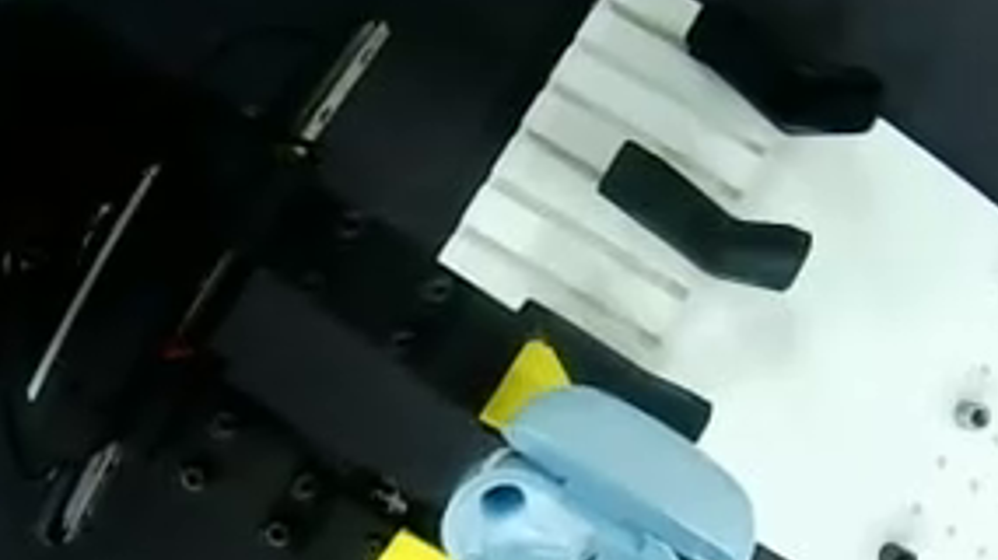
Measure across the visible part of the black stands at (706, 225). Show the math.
Real span ≈ 6.6 cm
Endpoints: (604, 172), (795, 273)
Apparent span = √((795 - 604)² + (273 - 172)²) = 216 px
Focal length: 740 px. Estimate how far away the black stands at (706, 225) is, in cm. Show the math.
Depth = focal length × real span / apparent span = 740 × 6.6 / 216 = 22.6 cm
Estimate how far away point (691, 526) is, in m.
0.113
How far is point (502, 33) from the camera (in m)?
0.259
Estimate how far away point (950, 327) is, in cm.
23.9
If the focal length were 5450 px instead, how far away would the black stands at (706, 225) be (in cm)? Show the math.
Depth = focal length × real span / apparent span = 5450 × 6.6 / 216 = 166.5 cm
